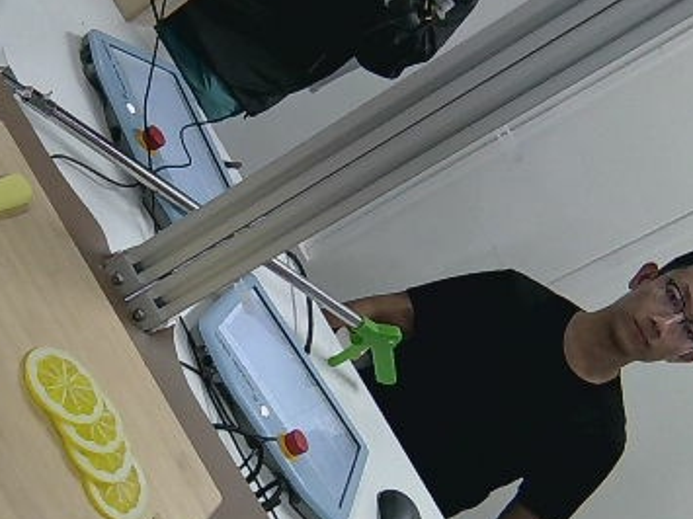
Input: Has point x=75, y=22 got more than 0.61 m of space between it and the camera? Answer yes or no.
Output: Yes.
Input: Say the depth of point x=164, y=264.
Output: 0.69 m.
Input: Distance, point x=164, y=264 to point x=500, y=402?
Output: 1.24 m.
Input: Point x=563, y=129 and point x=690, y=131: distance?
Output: 0.31 m.
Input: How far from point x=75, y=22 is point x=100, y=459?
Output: 0.77 m.
